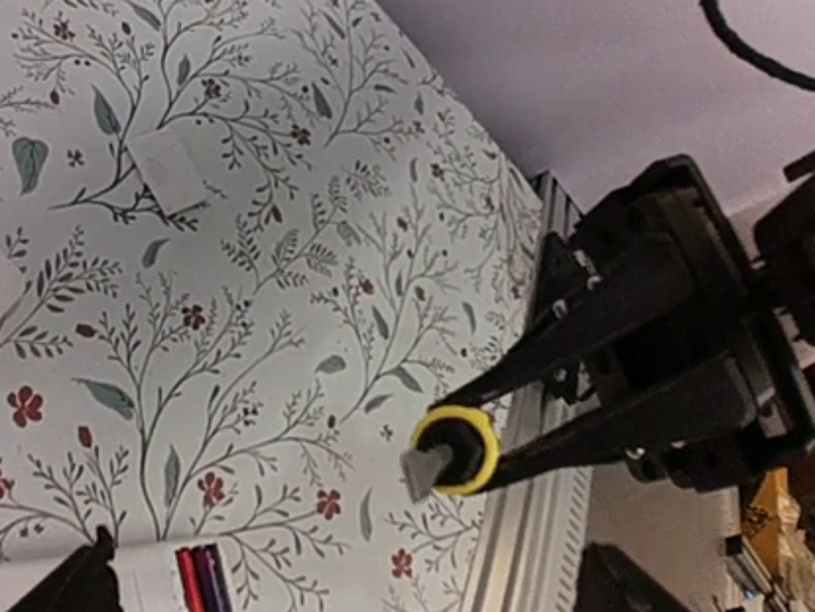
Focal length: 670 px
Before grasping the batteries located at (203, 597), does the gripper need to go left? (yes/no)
Yes.
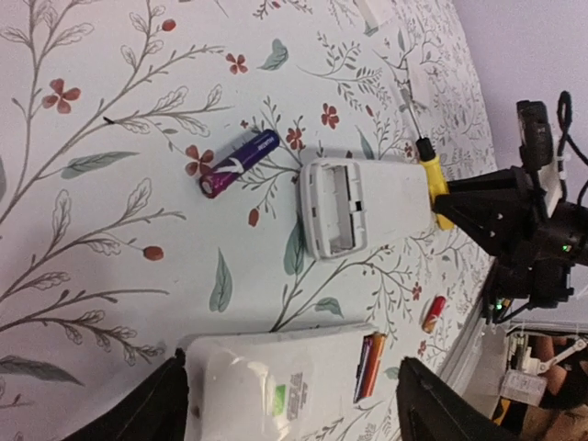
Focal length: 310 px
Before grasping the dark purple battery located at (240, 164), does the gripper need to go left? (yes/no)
Yes.
